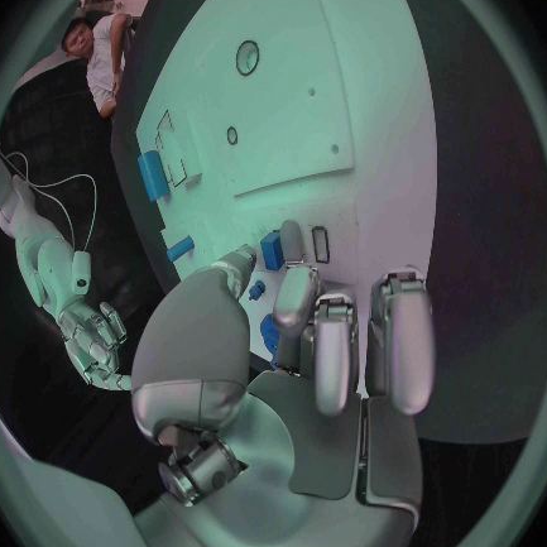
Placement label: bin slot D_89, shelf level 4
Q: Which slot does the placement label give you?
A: The label gives bin slot D_89.
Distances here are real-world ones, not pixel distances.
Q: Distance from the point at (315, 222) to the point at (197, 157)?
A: roughly 141 mm
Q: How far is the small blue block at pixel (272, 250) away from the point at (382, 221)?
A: The distance is about 81 mm.
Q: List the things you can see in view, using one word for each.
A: Hand, arm, table, blocks, person, cable
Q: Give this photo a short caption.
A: Robot hand reaching over a table
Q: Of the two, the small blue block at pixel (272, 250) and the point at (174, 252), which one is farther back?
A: The point at (174, 252) is the farther one.
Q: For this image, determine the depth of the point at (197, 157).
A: That's 162 mm.
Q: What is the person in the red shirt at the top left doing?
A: The person's shirt is white rather than red, and they seem to be just sitting or standing in the background.
